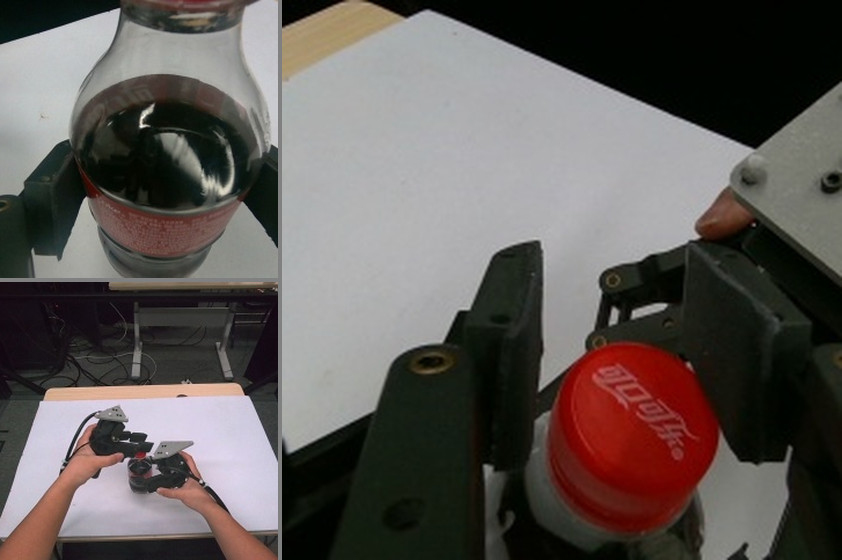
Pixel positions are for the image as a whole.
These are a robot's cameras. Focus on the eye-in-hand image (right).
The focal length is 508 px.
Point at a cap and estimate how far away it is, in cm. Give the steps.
Position in the image: (633, 430)
Edge pixels: (558, 402), (704, 475)
Size in pixels = √((704 − 558)² + (475 − 402)²) = 163 px
Physical size ≈ 3.2 cm
Distance from the camera = focal length × physical size ÷ size in pixels = 508 × 3.2 ÷ 163 = 10.0 cm
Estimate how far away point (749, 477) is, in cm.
29.3
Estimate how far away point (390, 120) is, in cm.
40.7
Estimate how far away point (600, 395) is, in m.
0.103
